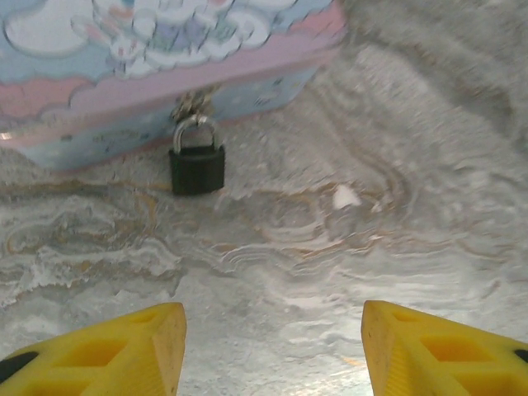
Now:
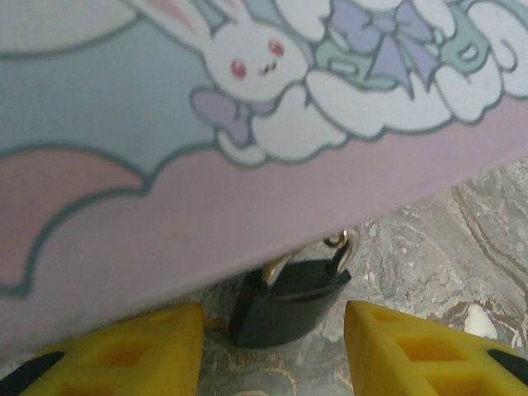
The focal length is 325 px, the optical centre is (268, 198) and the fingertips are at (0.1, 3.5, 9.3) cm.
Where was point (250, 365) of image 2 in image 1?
[187, 208]
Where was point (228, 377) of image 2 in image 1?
[175, 213]
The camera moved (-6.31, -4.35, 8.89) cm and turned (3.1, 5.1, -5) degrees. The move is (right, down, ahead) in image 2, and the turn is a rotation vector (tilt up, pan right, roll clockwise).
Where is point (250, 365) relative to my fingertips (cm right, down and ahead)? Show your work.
Match in image 1: (187, 208)
Lens distortion: small
With the camera's turn undone = (187, 208) rotated by (-3.1, -5.1, 5) degrees = (154, 218)
Parallax in y = 218 - 365 = -147 px
Pixels from centre = 218 - 198 = 20 px
Depth = (focal length * move down - pixels from centre * move ahead) / parallax = (325 * (-4.35) - 20 * 8.89) / (-147) = (-1413.75 - 177.8) / (-147) = -1591.55 / (-147) = 10.8 cm
Right of the camera = (x - centre x) * depth / focal length = (250 - 268) * 10.8 / 325 = -0.6 cm
Down from the camera = (y - centre y) * depth / focal length = (365 - 198) * 10.8 / 325 = 5.5 cm
From the fingertips = (right, down, depth) - fingertips = (-0.6, 5.5, 10.8) - (0.1, 3.5, 9.3) = (-0.7, 2.0, 1.5) cm
Between the fingers? no
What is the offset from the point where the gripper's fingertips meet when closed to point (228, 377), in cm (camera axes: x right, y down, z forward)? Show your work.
Match in image 1: (175, 213)
Lens distortion: small
With the camera's turn undone = (175, 213) rotated by (-3.1, -5.1, 5) degrees = (141, 222)
Parallax in y = 222 - 377 = -155 px
Pixels from centre = 222 - 198 = 24 px
Depth = (focal length * move down - pixels from centre * move ahead) / parallax = (325 * (-4.35) - 24 * 8.89) / (-155) = (-1413.75 - 213.36) / (-155) = -1627.11 / (-155) = 10.5 cm
Right of the camera = (x - centre x) * depth / focal length = (228 - 268) * 10.5 / 325 = -1.3 cm
Down from the camera = (y - centre y) * depth / focal length = (377 - 198) * 10.5 / 325 = 5.8 cm
From the fingertips = (right, down, depth) - fingertips = (-1.3, 5.8, 10.5) - (0.1, 3.5, 9.3) = (-1.4, 2.3, 1.2) cm
Between the fingers? no
